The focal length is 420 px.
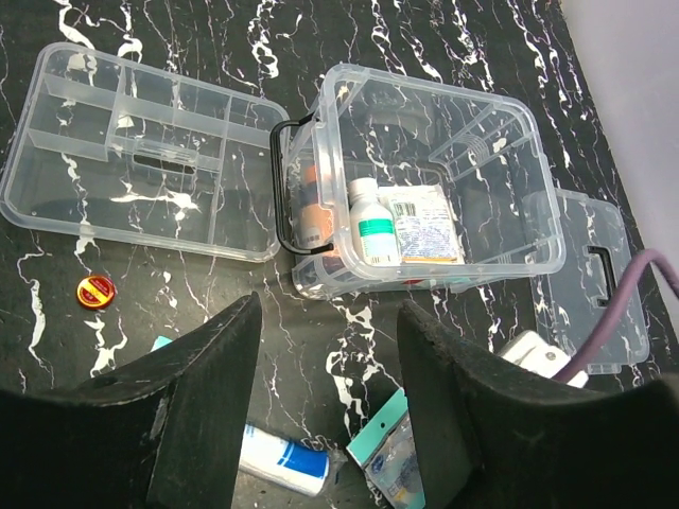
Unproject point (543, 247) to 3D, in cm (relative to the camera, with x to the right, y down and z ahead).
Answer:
(18.7, -0.9, 36.6)

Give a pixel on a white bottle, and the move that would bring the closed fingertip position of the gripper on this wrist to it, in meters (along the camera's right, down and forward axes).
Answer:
(371, 223), offset (0.038, -0.050, 0.230)

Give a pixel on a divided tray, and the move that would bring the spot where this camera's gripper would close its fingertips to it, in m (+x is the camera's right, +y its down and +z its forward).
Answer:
(65, 202), offset (-0.207, -0.062, 0.173)

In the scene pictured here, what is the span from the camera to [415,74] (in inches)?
20.15

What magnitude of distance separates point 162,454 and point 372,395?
0.337 m

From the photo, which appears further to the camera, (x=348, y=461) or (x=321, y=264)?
(x=348, y=461)

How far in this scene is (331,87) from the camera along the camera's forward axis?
0.988 ft

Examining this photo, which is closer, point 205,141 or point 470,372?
point 470,372

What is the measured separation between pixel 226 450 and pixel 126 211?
285mm

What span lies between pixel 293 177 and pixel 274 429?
226mm

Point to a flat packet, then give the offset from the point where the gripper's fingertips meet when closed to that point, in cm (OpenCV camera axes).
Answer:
(421, 223), offset (9.2, -5.3, 26.9)

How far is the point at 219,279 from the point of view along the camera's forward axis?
35.6cm

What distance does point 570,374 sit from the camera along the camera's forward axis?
0.821 feet

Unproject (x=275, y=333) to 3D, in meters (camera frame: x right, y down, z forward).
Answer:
(-0.049, 0.066, 0.363)

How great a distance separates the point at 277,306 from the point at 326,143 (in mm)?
154

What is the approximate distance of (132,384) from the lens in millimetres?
74

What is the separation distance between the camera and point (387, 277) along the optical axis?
0.282 m

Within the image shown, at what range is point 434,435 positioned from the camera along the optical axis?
95 mm

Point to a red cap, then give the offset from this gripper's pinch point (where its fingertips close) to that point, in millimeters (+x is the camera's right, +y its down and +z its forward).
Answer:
[96, 290], offset (-175, 6, 160)

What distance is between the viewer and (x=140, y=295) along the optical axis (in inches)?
12.91

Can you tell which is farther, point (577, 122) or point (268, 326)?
point (577, 122)
